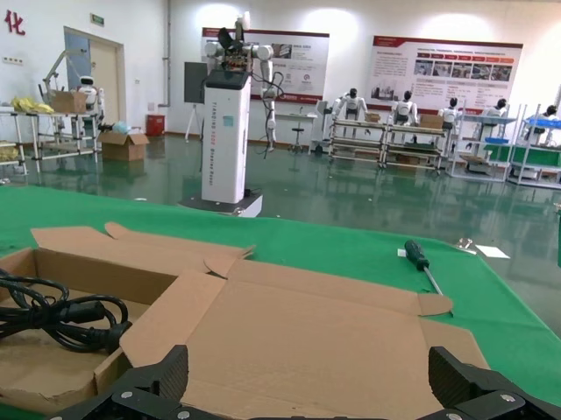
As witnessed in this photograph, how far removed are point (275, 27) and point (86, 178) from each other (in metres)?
4.28

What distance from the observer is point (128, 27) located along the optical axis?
5.95m

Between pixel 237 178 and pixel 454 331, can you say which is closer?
pixel 454 331

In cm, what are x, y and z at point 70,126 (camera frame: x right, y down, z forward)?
(-301.4, -122.1, 483.9)

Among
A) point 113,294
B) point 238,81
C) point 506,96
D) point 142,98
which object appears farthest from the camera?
point 142,98

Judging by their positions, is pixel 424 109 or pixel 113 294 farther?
pixel 424 109

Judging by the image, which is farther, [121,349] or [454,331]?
[454,331]

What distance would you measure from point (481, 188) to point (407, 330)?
5.48 m

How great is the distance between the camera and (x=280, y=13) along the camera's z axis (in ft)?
20.14

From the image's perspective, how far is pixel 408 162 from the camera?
5.96 meters

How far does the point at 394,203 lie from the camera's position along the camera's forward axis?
4033mm

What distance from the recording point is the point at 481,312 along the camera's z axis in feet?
1.70

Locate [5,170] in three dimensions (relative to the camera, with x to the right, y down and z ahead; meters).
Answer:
(-3.175, -0.481, 3.894)

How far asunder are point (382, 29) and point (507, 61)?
213.1 centimetres

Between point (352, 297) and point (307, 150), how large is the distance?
6221mm

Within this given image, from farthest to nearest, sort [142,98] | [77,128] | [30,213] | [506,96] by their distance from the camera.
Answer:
[142,98] → [506,96] → [77,128] → [30,213]

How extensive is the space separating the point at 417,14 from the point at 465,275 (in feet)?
21.35

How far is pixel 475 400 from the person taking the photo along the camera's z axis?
0.341 feet

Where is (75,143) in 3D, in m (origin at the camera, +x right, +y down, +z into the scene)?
(-2.966, -0.980, 4.888)

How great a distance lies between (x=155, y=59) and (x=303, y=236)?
7002 millimetres

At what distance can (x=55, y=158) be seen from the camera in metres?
4.70

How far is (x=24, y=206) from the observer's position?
2.574 feet

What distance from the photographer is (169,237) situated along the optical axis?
0.69 meters
